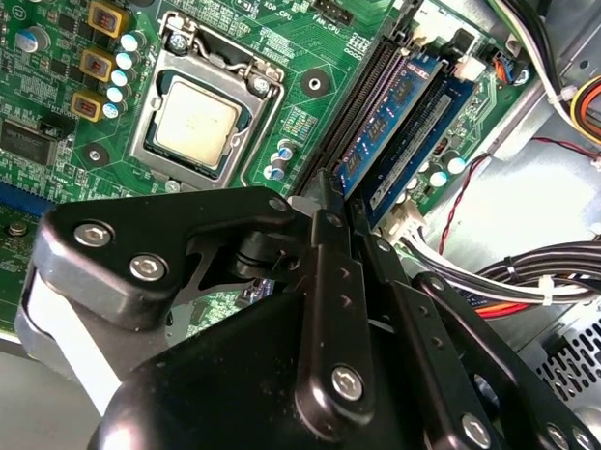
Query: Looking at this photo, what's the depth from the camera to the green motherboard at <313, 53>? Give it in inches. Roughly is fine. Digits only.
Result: 6
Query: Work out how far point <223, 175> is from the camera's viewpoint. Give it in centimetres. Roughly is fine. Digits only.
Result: 18
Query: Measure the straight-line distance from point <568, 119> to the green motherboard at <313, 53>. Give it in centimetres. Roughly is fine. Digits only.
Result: 11
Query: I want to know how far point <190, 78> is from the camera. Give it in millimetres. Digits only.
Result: 154
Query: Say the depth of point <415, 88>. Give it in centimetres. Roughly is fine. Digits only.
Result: 14
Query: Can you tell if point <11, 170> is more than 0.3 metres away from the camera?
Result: No
